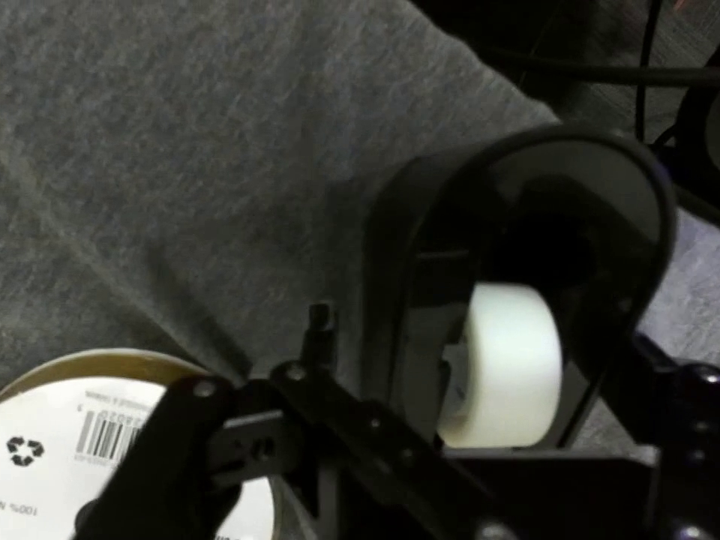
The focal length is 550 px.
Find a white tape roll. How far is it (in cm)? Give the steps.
Pixel: (514, 367)
Edges: (468, 361), (561, 385)
Size in pixels = sqrt((561 - 468)^2 + (385 - 361)^2) = 96 px
Actual size: about 2.4 cm
Depth = focal length * actual size / size in pixels = 550 * 2.4 / 96 = 13.8 cm
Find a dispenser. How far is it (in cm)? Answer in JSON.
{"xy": [398, 218], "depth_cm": 14.7}
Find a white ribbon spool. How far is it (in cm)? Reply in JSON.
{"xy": [46, 450], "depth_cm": 16.0}
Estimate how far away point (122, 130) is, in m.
0.160
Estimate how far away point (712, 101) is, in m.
0.188
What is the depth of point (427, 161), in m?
0.159
